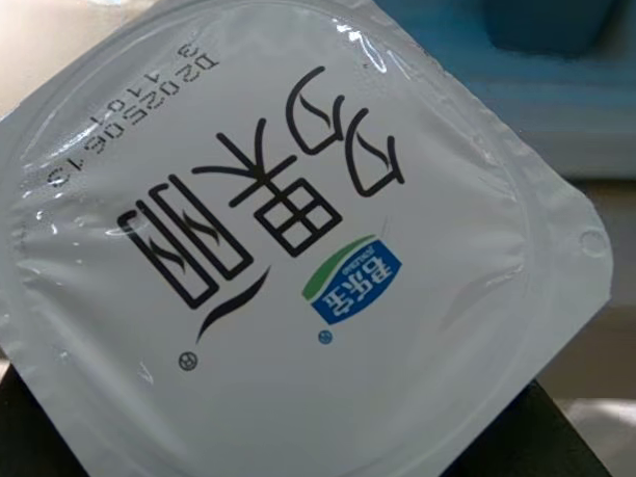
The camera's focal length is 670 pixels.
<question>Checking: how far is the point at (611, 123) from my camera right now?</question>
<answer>It's roughly 20.6 inches from the lens.</answer>
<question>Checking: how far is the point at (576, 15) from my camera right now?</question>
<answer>It's roughly 22.7 inches from the lens.</answer>
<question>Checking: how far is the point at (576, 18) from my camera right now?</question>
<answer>It's roughly 22.8 inches from the lens.</answer>
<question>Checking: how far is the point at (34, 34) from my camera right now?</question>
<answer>It's roughly 25.4 inches from the lens.</answer>
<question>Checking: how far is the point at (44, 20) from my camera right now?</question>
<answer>It's roughly 26.7 inches from the lens.</answer>
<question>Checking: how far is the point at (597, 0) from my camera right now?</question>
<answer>It's roughly 22.4 inches from the lens.</answer>
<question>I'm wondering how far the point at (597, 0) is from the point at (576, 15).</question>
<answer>~0.7 inches</answer>
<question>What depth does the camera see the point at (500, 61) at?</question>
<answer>23.1 inches, roughly.</answer>
